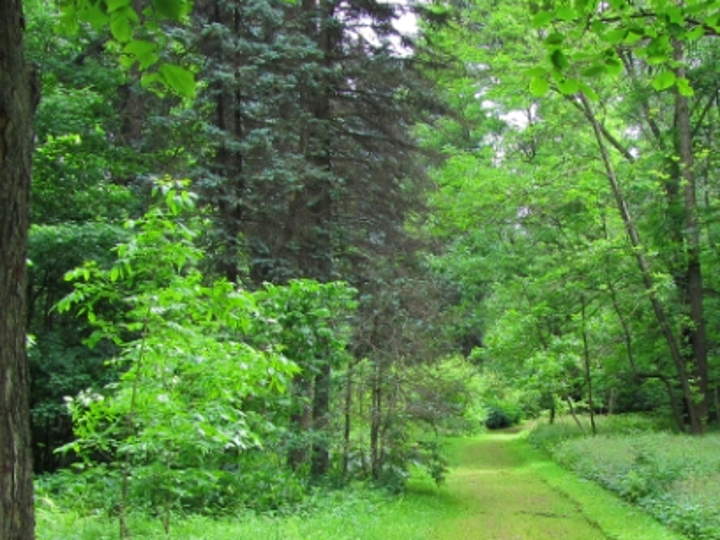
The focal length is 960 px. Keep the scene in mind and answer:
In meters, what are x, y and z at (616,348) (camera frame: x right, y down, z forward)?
(8.15, 2.50, 29.53)

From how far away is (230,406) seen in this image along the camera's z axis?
10282 mm

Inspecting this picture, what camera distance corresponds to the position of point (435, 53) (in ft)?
64.9

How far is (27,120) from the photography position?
346 cm

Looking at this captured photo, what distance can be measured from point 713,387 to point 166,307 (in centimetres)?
2329

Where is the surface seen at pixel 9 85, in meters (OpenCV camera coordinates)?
(-1.13, -0.59, 3.36)

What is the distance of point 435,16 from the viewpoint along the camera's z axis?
19085mm

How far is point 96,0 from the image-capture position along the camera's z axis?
13.0 feet

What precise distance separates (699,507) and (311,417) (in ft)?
22.7

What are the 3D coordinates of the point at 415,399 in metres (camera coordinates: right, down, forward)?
(1.00, 2.29, 16.60)

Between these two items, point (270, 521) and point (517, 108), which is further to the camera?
point (517, 108)

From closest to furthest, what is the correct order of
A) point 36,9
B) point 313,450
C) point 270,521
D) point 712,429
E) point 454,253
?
point 270,521, point 313,450, point 36,9, point 712,429, point 454,253

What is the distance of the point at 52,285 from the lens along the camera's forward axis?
57.1 feet

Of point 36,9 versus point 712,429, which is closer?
point 36,9

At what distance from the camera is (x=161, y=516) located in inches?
430

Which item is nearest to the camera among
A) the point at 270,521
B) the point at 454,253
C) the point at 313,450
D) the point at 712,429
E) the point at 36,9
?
the point at 270,521

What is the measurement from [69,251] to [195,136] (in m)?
2.77

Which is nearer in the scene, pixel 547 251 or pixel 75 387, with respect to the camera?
pixel 75 387

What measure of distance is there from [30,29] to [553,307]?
56.0 feet

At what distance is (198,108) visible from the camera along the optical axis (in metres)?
16.5

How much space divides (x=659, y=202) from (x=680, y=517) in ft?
54.4

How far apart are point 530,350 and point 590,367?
252cm

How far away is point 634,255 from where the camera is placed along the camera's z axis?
1040 inches
